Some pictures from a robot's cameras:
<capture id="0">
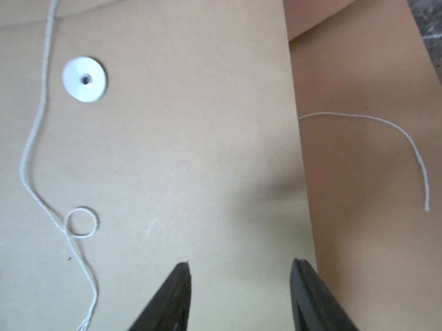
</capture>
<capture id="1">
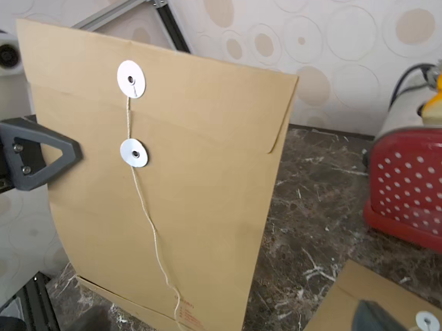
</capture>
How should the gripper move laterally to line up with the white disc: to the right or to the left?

Left.

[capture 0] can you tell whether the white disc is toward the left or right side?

Left.

